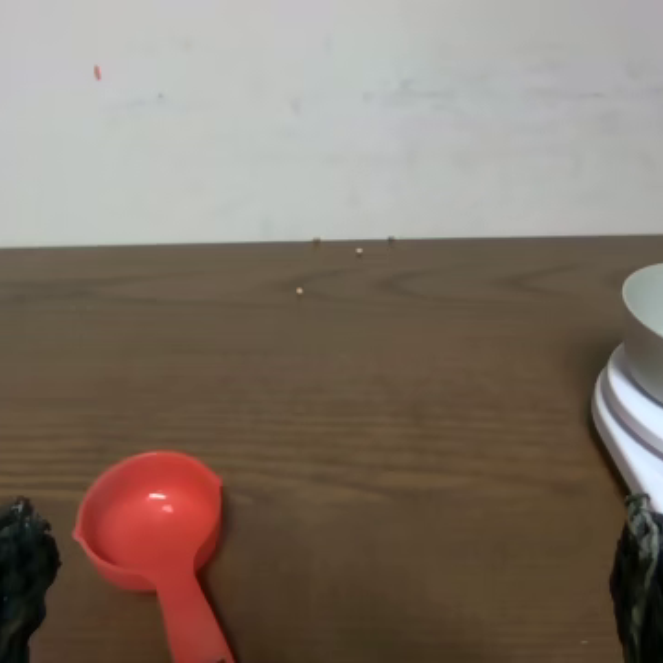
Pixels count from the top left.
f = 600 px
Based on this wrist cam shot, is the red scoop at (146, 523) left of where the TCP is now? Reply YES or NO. YES.
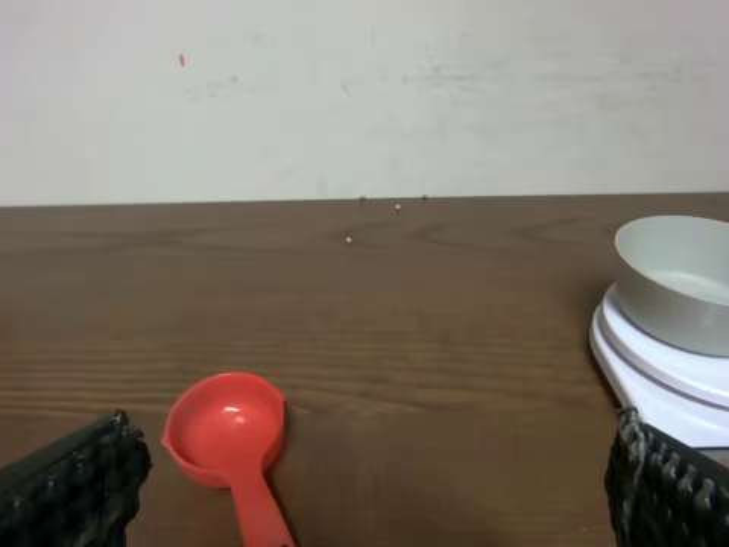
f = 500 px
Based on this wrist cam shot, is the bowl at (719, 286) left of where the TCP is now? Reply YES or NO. NO.
